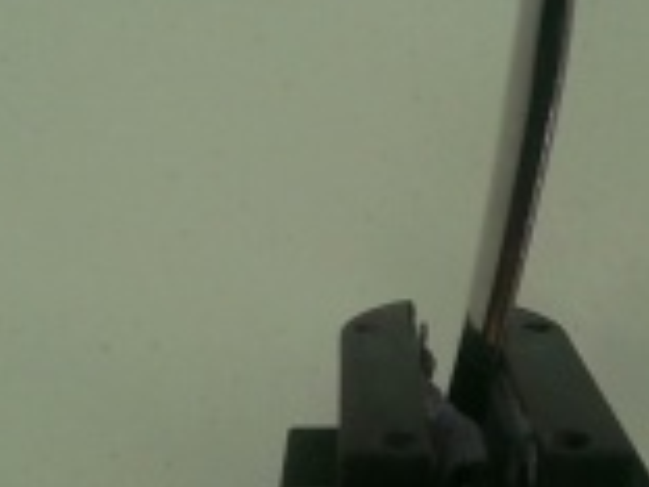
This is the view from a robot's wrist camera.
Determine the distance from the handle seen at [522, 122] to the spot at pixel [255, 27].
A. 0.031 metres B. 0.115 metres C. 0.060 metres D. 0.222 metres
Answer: C. 0.060 metres
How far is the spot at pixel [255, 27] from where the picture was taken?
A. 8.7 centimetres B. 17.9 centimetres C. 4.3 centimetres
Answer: B. 17.9 centimetres
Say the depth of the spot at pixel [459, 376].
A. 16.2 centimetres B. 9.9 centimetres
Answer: B. 9.9 centimetres
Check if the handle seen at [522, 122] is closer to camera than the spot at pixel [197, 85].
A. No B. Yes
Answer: B. Yes
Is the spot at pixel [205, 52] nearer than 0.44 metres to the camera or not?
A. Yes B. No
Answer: A. Yes
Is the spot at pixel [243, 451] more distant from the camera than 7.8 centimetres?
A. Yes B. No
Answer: A. Yes
